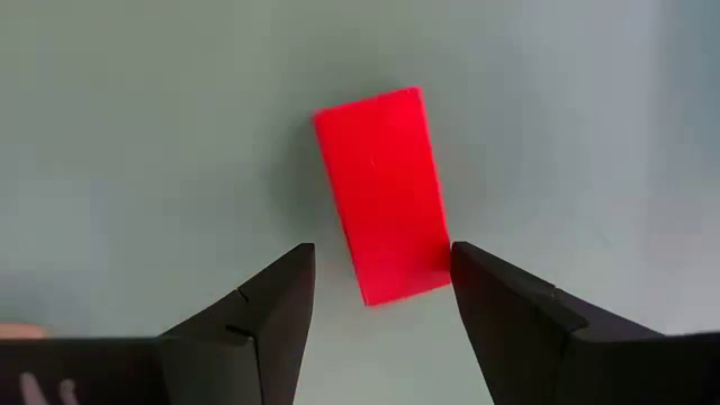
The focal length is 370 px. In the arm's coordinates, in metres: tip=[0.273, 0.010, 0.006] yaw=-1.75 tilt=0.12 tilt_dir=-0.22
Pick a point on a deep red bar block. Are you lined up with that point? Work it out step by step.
Deep red bar block: at (383, 191)
Going straight down, the gripper lands at: (394, 261)
Gap right in the picture ≈ -0.004 m
Gap up in the picture ≈ 0.021 m
Picture right, in the arm's axes = (cos(yaw), sin(yaw)) = (cos(-1.75), sin(-1.75)) = (-0.178, -0.984)
Picture up, in the arm's axes = (-sin(yaw), cos(yaw)) = (0.984, -0.178)
Move = gap right * picture right + gap up * picture up = -0.004 * (-0.178, -0.984) + 0.021 * (0.984, -0.178) = (0.021, 0.000) m
New position = tip + move = (0.273, 0.010) + (0.021, 0.000) = (0.294, 0.010) m
Distance to move = sqrt(0.021^2 + 0.000^2) = 0.021 m
Lined up (within 0.02 m)? 0.021 >= 0.02, so no
